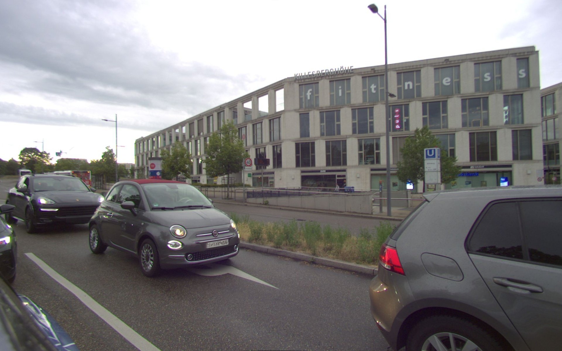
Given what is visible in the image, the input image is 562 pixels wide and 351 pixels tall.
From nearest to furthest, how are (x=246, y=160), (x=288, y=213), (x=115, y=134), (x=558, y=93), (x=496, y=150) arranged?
(x=288, y=213)
(x=246, y=160)
(x=496, y=150)
(x=115, y=134)
(x=558, y=93)

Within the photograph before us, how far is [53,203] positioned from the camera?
8.13 metres

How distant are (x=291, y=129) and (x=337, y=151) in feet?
25.7

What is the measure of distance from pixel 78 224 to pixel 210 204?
5214mm

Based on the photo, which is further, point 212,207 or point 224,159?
point 224,159

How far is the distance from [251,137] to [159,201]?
41.6m

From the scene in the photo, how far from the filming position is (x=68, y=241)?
7121mm

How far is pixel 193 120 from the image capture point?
6328 cm

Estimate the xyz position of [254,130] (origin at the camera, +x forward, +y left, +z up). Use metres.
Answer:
(47.60, 3.57, 6.95)

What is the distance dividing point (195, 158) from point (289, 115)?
29415 millimetres

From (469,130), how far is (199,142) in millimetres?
47515

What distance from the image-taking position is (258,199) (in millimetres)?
20375

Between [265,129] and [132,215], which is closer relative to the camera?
[132,215]

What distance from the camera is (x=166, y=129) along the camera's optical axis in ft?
248

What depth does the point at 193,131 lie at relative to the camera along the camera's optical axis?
209 feet

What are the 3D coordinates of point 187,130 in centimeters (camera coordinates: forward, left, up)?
(6543, 1993, 961)

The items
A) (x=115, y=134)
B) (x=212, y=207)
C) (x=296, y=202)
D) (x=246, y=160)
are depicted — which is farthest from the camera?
(x=115, y=134)

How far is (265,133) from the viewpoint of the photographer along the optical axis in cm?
4414

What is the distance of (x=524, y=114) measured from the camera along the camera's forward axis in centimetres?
3265

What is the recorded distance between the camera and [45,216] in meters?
7.95

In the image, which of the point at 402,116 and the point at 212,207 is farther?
the point at 402,116

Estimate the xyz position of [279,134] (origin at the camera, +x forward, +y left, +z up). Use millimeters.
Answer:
(42416, -372, 5714)

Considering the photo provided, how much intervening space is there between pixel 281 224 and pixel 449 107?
32.3 meters
